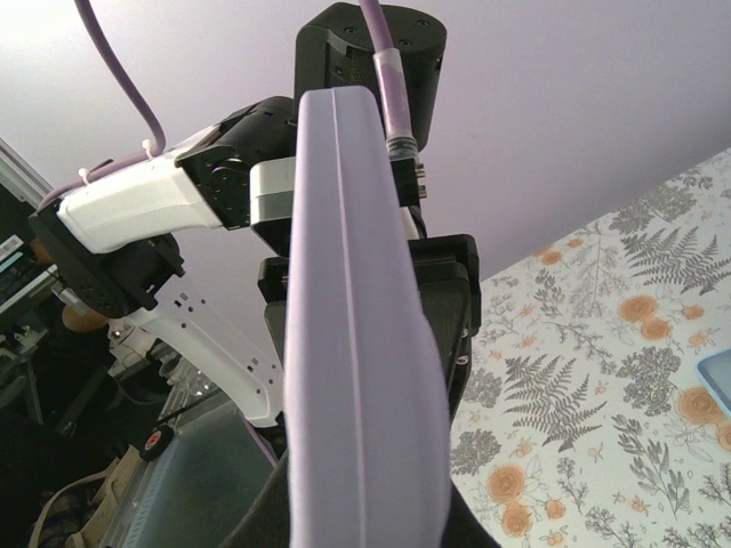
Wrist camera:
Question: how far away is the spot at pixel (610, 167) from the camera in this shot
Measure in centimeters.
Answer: 75.0 cm.

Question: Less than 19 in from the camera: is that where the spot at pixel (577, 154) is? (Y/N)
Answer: N

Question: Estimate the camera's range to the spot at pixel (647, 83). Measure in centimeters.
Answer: Depth: 69.0 cm.

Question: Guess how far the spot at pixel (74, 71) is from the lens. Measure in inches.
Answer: It's about 26.8 in away.

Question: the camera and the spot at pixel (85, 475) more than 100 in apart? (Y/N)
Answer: N

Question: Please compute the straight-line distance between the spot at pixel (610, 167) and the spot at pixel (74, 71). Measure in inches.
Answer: Best guess: 31.3 in.

